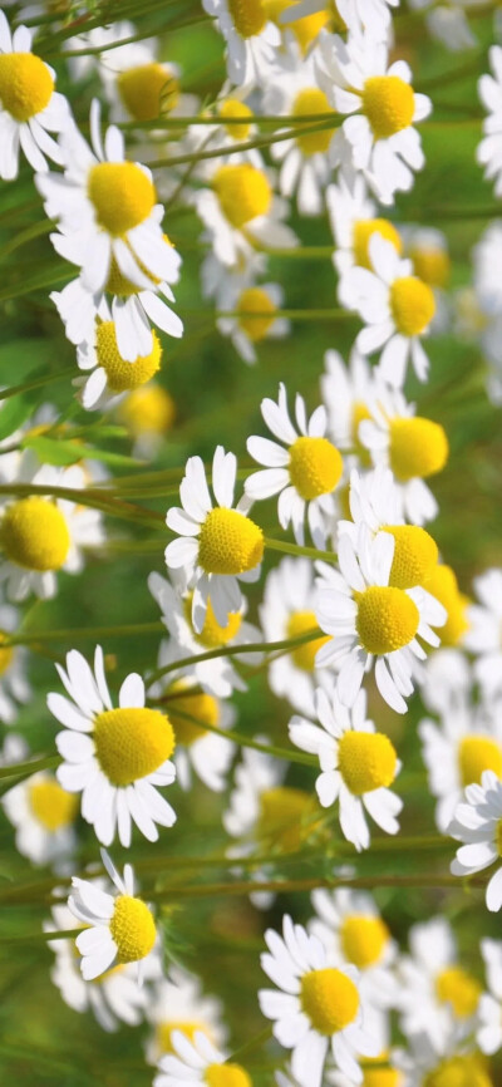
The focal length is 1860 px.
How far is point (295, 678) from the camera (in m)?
0.259
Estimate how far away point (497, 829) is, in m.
0.216
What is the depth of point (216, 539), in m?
0.205
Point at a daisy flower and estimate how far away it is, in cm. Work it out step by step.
Pixel: (113, 751)
Opposite edges: (75, 650), (151, 841)
Span in the image = √((151 − 75)² + (841 − 650)²) = 206 px
Real span ≈ 2.2 cm
Depth = focal length × real span / span in the image = 1860 × 2.2 / 206 = 19.9 cm
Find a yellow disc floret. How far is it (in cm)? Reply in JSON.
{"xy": [132, 743], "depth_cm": 19.9}
